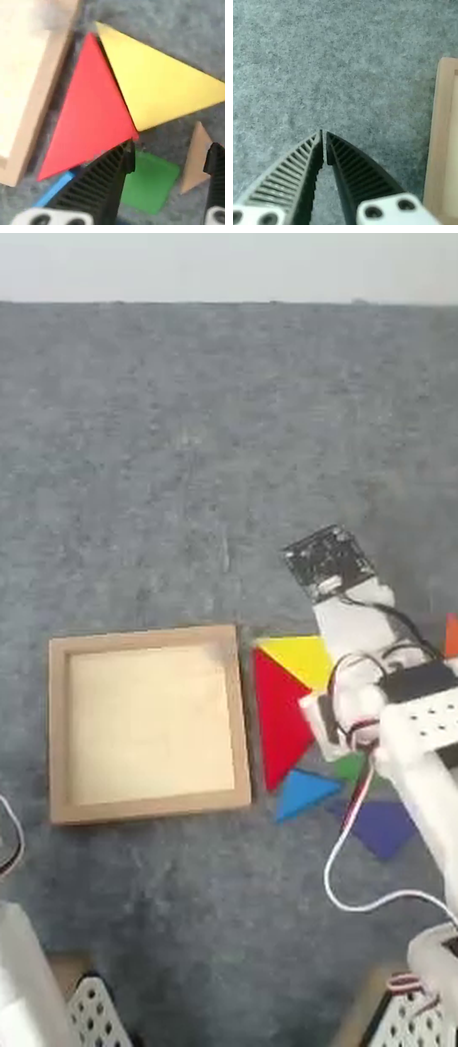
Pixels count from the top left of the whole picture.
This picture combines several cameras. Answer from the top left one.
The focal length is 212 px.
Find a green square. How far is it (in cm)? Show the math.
Location: (148, 181)
Edges: (137, 209), (159, 157)
Apparent size = √((159 - 137)² + (209 - 157)²) = 56 px
Actual size ≈ 3.6 cm
Distance from the camera = focal length × actual size / apparent size = 212 × 3.6 / 56 = 13.6 cm
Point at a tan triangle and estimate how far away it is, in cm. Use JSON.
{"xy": [195, 157], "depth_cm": 13.4}
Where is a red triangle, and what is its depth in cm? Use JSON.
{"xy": [88, 117], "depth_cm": 12.8}
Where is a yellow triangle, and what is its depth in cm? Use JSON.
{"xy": [156, 84], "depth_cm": 12.9}
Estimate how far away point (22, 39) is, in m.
0.128
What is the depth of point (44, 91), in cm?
12.5
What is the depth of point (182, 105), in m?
0.130
